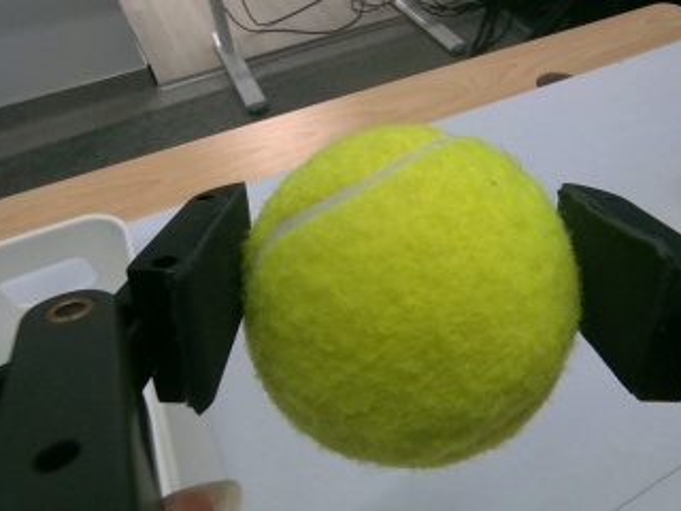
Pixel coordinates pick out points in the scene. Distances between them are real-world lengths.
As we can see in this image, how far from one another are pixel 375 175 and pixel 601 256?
49 millimetres

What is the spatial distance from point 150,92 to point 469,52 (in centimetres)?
118.7

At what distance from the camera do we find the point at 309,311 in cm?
8.0

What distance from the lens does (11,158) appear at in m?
1.491

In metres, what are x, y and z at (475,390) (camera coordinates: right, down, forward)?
(0.023, 0.023, 0.075)

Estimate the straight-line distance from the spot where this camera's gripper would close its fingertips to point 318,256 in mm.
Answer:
32

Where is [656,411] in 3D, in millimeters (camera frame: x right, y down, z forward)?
(174, 86, 241)

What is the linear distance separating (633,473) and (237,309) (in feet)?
0.769

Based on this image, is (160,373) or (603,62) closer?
(160,373)

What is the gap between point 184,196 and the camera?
40.1 cm

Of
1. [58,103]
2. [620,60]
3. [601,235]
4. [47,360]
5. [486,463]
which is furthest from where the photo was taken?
[58,103]

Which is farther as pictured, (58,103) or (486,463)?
(58,103)

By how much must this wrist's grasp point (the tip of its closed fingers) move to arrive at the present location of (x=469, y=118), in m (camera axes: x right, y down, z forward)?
(0.105, -0.119, 0.303)

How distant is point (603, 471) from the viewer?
0.740 feet

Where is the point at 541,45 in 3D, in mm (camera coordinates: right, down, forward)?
(233, -243, 517)

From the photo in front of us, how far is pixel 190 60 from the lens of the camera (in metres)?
1.811

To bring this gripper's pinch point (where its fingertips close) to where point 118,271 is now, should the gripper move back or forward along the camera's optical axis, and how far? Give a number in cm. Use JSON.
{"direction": "forward", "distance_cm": 14.1}

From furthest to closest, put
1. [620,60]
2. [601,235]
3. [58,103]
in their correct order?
[58,103] → [620,60] → [601,235]

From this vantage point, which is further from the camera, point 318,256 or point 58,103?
point 58,103

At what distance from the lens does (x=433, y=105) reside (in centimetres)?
45.8

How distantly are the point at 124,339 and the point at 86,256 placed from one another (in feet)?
0.639

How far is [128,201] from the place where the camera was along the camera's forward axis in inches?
15.85

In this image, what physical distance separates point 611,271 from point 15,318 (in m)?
0.273

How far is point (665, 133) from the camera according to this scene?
382 millimetres

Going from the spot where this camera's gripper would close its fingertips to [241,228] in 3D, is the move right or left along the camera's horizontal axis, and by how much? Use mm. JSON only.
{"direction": "left", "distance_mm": 34}

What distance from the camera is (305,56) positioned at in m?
1.792

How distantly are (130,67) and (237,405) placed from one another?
168.7cm
